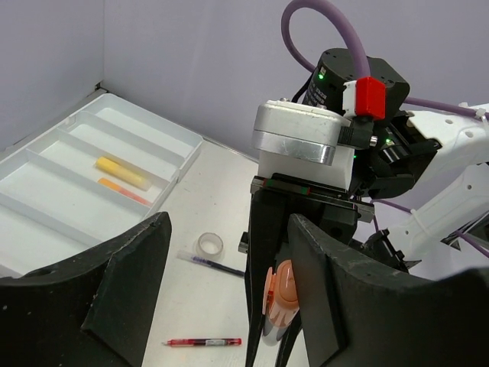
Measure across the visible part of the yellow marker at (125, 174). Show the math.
True size ~ 11.9 cm
Endpoints: (96, 160), (150, 187)
Apparent size = sqrt((150 - 96)**2 + (187 - 160)**2) = 60 px
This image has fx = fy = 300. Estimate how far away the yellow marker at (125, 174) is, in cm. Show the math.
Depth = focal length * true size / apparent size = 300 * 11.9 / 60 = 59.5 cm
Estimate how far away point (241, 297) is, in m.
0.530
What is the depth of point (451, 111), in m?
0.307
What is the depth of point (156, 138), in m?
0.732
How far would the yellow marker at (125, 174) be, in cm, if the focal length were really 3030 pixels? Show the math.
Depth = focal length * true size / apparent size = 3030 * 11.9 / 60 = 601.0 cm
